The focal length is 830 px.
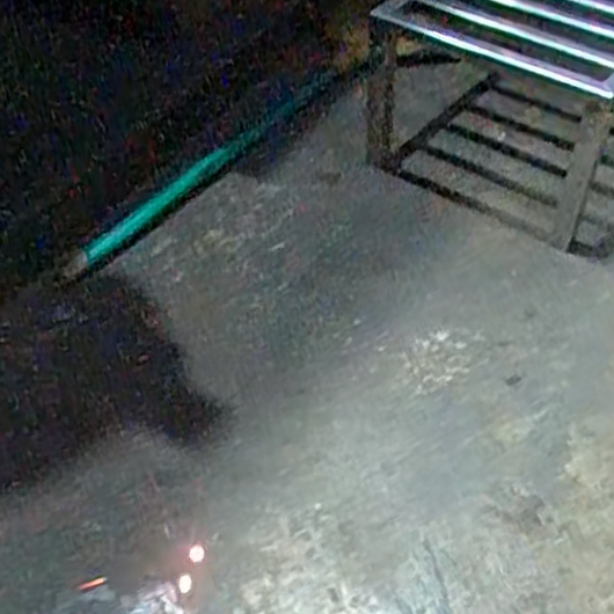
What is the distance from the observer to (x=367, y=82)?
1.13 m

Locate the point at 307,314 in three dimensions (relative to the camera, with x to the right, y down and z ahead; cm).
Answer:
(0.1, 0.8, 91.7)

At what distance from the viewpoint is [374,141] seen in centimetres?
113.9

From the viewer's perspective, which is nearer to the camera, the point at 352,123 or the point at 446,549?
the point at 446,549

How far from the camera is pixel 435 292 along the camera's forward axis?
952mm

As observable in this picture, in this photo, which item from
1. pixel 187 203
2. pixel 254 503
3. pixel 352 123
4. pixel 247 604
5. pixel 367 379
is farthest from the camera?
pixel 352 123

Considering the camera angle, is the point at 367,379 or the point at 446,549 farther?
the point at 367,379

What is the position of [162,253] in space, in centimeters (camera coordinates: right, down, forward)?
(-16.6, -6.2, 96.3)

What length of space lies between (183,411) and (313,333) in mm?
164

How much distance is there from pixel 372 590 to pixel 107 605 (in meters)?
0.22

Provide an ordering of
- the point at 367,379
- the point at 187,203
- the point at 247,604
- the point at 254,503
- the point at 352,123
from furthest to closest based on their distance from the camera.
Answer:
the point at 352,123
the point at 187,203
the point at 367,379
the point at 254,503
the point at 247,604

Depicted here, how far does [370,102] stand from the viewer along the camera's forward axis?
1.14 m

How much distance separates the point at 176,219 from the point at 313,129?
263 mm

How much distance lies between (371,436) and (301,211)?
1.123 ft

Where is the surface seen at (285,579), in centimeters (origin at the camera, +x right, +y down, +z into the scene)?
(-1.8, 22.9, 70.2)

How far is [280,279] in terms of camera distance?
0.96m

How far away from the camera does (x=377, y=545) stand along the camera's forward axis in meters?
0.72

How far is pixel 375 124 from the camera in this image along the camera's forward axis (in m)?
1.15

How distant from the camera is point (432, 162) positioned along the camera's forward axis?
42.86 inches

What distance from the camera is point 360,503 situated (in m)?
0.75

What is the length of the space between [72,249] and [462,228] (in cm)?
46.3

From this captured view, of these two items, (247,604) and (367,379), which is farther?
(367,379)

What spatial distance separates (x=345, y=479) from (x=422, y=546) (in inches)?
3.72
